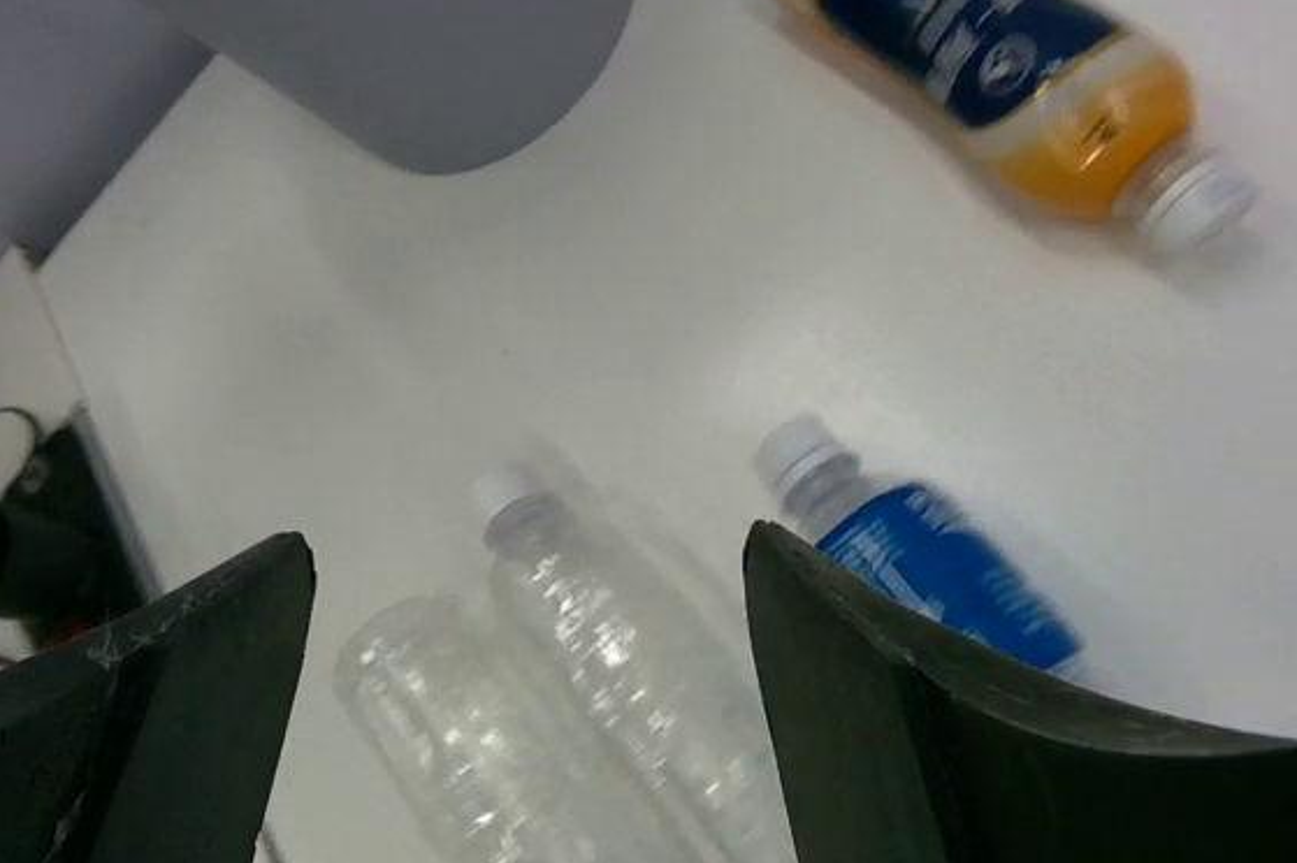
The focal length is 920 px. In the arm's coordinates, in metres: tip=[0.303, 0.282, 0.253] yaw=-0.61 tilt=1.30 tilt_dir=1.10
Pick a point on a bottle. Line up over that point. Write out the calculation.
Bottle: pixel (1068, 103)
Spot straight below the gripper: (834, 688)
Gap right in the image ≈ 0.111 m
Gap up in the image ≈ 0.171 m
Image right, in the arm's axes = (cos(yaw), sin(yaw)) = (cos(-0.61), sin(-0.61)) = (0.820, -0.573)
Image up, in the arm's axes = (-sin(yaw), cos(yaw)) = (0.573, 0.820)
Move = gap right × image right + gap up × image up = 0.111 × (0.820, -0.573) + 0.171 × (0.573, 0.820) = (0.189, 0.077) m
Goal = tip + move = (0.303, 0.282) + (0.189, 0.077) = (0.492, 0.359) m
Length of the move = √(0.189² + 0.077²) = 0.204 m
Already lined up (within 0.02 m)? 0.204 ≥ 0.02, so no
